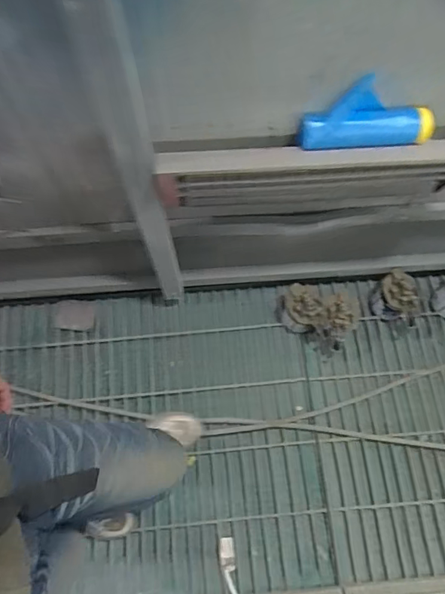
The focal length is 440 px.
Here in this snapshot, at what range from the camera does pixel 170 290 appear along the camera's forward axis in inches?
53.63

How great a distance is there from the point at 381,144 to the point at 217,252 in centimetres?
74.7

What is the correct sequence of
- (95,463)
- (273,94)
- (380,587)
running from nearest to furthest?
(95,463), (273,94), (380,587)

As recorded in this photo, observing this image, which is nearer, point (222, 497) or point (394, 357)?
point (222, 497)

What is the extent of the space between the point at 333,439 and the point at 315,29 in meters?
1.146

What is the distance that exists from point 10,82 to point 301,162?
0.475 m

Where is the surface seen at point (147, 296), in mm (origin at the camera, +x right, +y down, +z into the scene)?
(-260, -2, 1516)

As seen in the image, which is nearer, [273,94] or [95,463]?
[95,463]

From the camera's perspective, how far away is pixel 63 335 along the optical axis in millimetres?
1471

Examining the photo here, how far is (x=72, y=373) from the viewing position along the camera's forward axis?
1460 mm

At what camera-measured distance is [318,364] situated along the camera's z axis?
1.456m

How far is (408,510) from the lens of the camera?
4.305 ft

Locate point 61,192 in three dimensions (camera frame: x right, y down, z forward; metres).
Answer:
(-0.336, -0.219, 0.904)

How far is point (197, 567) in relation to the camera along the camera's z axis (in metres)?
1.267

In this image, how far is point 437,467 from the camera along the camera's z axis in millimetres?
1350

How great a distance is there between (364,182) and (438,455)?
943mm

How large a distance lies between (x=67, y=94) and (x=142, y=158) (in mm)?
143

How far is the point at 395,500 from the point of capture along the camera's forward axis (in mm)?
1321

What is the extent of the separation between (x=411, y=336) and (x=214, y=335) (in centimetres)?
66.2

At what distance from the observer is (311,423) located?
1379 mm

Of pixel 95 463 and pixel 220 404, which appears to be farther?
pixel 220 404

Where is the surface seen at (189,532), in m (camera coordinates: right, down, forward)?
(-0.094, 0.675, 1.300)

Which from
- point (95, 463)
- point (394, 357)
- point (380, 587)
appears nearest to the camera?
point (95, 463)
